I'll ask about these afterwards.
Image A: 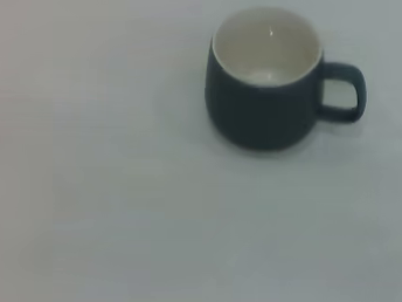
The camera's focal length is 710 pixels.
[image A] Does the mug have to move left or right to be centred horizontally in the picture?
left
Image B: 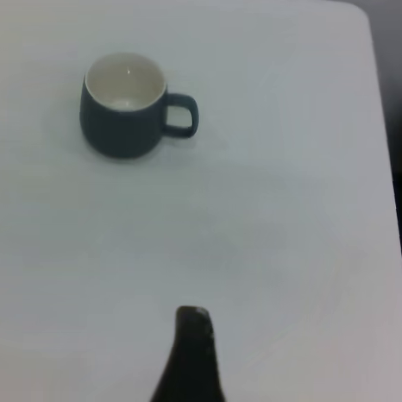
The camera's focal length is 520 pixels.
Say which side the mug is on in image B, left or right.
left
